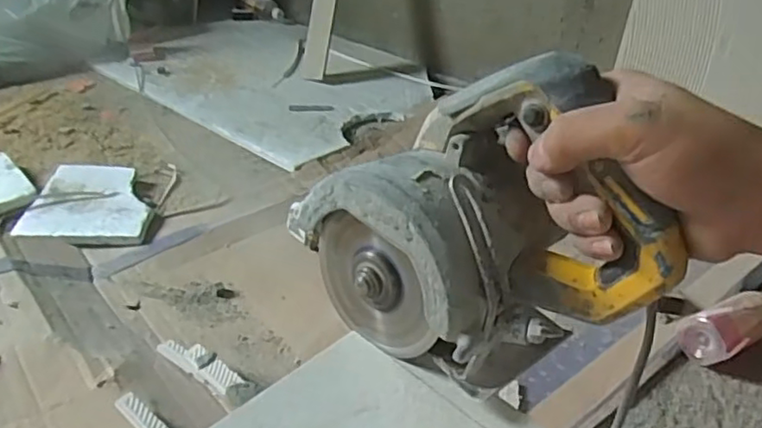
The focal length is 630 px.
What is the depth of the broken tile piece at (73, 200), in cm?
107.6
